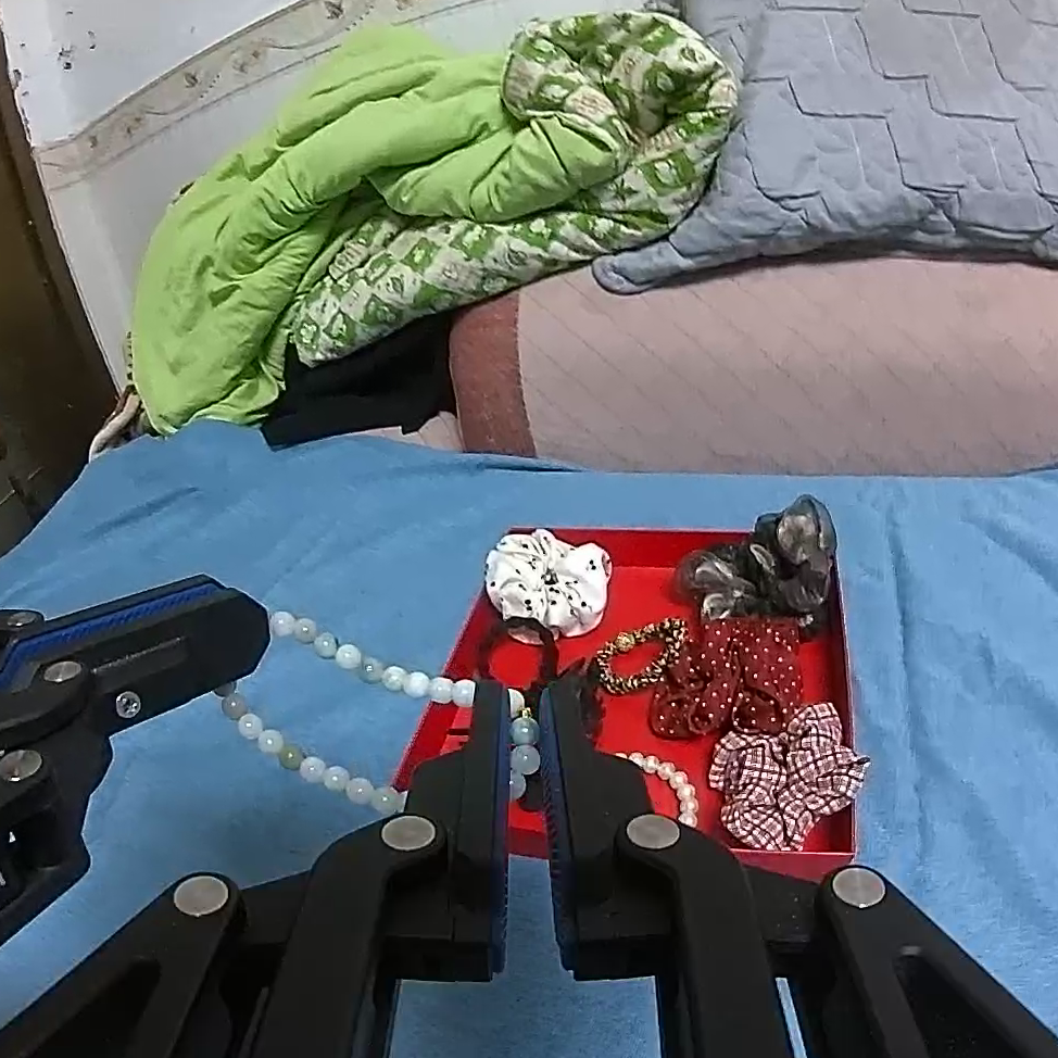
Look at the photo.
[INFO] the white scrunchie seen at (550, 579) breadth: 8.3 centimetres
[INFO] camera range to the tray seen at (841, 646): 34.4 centimetres
